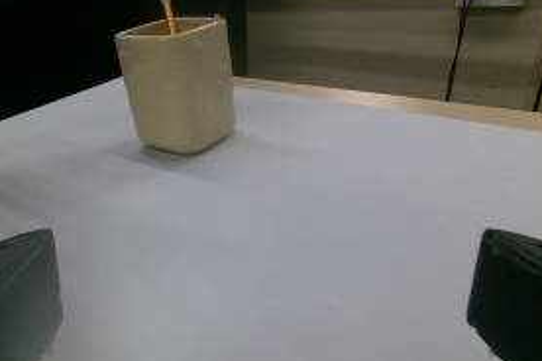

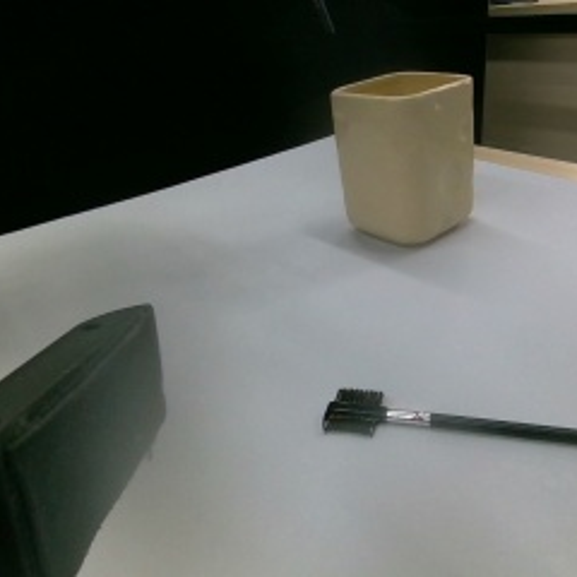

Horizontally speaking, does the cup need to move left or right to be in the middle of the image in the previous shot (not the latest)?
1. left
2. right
2

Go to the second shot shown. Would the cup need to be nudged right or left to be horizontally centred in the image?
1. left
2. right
1

